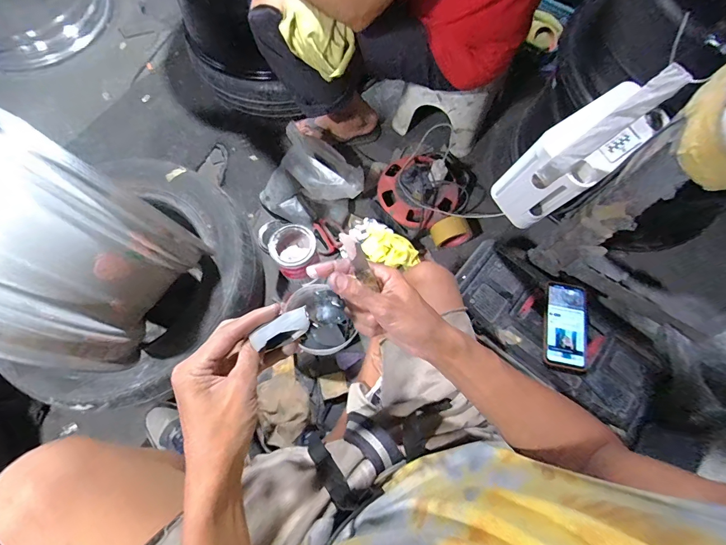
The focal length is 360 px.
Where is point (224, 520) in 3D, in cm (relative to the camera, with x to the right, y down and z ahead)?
(-10.8, 19.3, 27.7)

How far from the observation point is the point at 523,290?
2.291 feet

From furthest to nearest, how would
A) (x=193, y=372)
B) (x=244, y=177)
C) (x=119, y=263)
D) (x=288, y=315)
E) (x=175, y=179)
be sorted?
(x=244, y=177), (x=175, y=179), (x=119, y=263), (x=288, y=315), (x=193, y=372)

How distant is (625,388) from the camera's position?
638 mm

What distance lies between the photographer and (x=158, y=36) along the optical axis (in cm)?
116.7

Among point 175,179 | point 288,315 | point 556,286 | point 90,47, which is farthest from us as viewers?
point 90,47

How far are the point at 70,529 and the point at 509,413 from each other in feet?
1.419

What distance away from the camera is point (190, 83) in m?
1.098

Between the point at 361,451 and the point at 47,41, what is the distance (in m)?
1.621

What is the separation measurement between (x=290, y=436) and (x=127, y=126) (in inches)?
41.39

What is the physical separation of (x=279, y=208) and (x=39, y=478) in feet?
2.330

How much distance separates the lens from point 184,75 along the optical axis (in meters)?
1.112

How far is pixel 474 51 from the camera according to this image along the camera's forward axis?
0.687 metres

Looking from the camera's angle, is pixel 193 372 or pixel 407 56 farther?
pixel 407 56

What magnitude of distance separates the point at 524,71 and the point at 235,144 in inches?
33.60

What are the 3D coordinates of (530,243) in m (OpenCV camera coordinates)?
(0.451, -0.079, 0.958)

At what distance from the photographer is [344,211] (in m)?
0.923

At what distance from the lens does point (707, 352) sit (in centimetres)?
63.0

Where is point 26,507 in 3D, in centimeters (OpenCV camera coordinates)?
(-29.8, 20.7, 31.5)

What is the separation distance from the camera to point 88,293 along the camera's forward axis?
48.8 cm

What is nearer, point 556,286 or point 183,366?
point 183,366

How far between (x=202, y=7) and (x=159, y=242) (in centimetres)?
68.4

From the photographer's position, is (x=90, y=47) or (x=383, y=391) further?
(x=90, y=47)
